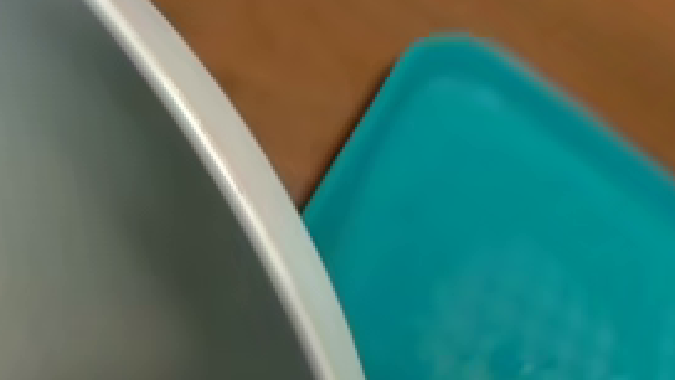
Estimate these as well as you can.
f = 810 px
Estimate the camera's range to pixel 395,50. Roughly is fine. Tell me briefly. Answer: 0.40 meters, roughly.
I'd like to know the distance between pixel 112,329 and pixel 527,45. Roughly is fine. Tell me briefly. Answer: Just about 0.37 meters.
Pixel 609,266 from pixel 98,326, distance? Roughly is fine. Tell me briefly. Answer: Approximately 0.32 meters.
